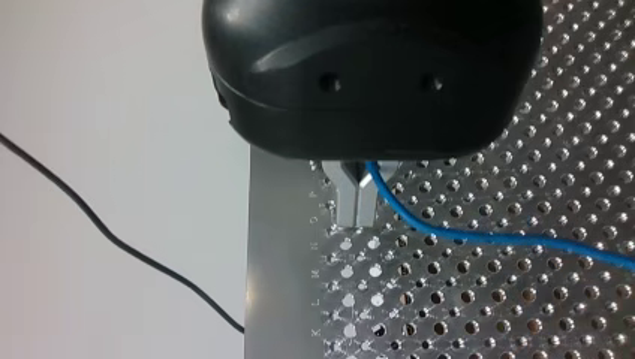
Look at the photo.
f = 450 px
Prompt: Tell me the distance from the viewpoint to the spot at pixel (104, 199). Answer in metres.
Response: 0.377 metres

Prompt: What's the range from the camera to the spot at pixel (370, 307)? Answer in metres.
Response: 0.311 metres

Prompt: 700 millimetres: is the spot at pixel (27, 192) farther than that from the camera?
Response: no

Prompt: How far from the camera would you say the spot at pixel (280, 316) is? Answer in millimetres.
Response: 315 millimetres

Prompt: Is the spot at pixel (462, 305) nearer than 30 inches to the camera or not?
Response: yes

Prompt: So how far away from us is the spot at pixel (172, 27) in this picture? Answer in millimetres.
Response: 436 millimetres

